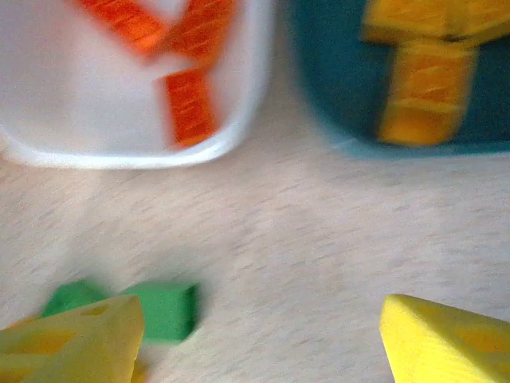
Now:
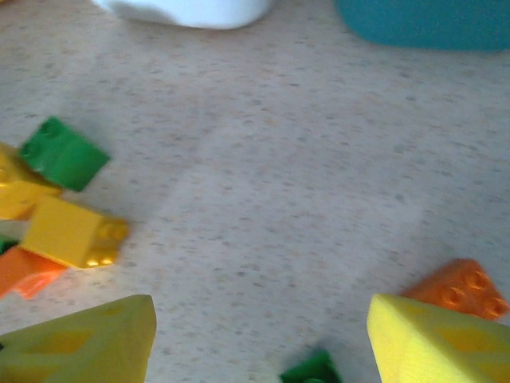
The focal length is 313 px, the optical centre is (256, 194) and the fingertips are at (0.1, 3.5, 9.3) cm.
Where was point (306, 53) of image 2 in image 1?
[291, 172]
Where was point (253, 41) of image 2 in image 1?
[235, 167]
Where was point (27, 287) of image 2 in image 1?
out of view
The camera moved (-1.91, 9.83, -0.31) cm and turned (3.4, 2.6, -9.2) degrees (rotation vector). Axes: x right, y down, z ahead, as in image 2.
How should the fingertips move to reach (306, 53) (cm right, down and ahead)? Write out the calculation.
Same point in image 1: (291, 172)
Lens distortion: small
Corrected for the turn = (291, 172) rotated by (-3.4, -2.6, 9.2) degrees = (278, 195)
Disparity in y = 195 − 53 = 142 px
Pixels from centre = 195 − 194 = 1 px
Depth = (focal length × move down − pixels from centre × move ahead) / disparity = (313 × 9.83 − 1 × (-0.31)) / 142 = (3076.79 − (-0.31)) / 142 = 3077.1 / 142 = 21.7 cm
Right of the camera = (x − centre x) × depth / focal length = (306 − 256) × 21.7 / 313 = 3.5 cm
Down from the camera = (y − centre y) × depth / focal length = (53 − 194) × 21.7 / 313 = -9.8 cm
From the fingertips = (right, down, depth) − fingertips = (3.5, -9.8, 21.7) − (0.1, 3.5, 9.3) = (3.4, -13.3, 12.4) cm
If I closed now, would that point be between the fingertips? no
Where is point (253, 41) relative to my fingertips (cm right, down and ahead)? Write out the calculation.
Same point in image 1: (235, 167)
Lens distortion: small
Corrected for the turn = (235, 167) rotated by (-3.4, -2.6, 9.2) degrees = (224, 181)
Disparity in y = 181 − 41 = 140 px
Pixels from centre = 181 − 194 = -13 px
Depth = (focal length × move down − pixels from centre × move ahead) / disparity = (313 × 9.83 − (-13) × (-0.31)) / 140 = (3076.79 − 4.03) / 140 = 3072.76 / 140 = 21.9 cm
Right of the camera = (x − centre x) × depth / focal length = (253 − 256) × 21.9 / 313 = -0.2 cm
Down from the camera = (y − centre y) × depth / focal length = (41 − 194) × 21.9 / 313 = -10.7 cm
From the fingertips = (right, down, depth) − fingertips = (-0.2, -10.7, 21.9) − (0.1, 3.5, 9.3) = (-0.3, -14.2, 12.6) cm
If I closed now, would that point be between the fingertips? no
